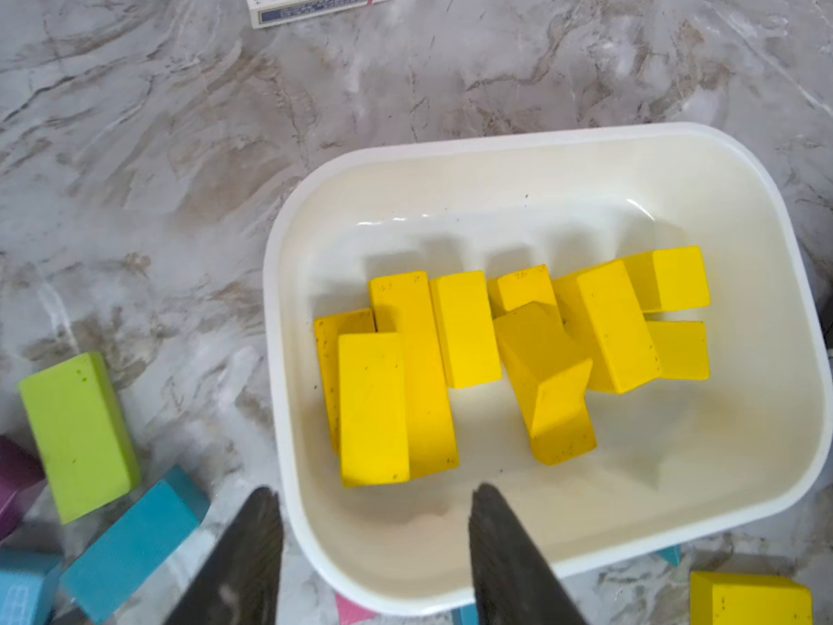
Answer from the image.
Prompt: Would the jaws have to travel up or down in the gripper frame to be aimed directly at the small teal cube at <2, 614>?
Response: down

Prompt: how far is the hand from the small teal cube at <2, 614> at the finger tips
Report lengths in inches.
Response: 7

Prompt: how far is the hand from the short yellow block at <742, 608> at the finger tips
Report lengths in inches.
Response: 10

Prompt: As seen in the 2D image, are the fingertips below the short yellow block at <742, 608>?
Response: no

